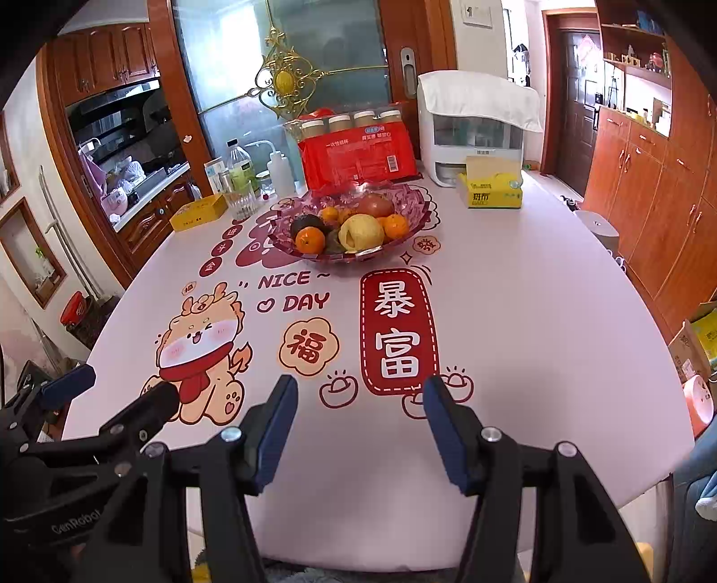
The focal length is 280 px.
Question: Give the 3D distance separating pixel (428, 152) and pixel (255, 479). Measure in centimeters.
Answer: I get 68.4 centimeters.

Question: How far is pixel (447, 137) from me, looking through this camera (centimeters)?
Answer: I'd estimate 53.5 centimeters.

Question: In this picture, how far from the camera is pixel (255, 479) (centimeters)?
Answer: Estimated at 6.2 centimeters.

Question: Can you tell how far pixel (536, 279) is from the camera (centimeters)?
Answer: I'd say 37.4 centimeters.

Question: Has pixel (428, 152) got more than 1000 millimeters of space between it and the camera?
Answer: no

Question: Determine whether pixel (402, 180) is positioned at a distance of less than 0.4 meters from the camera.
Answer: no

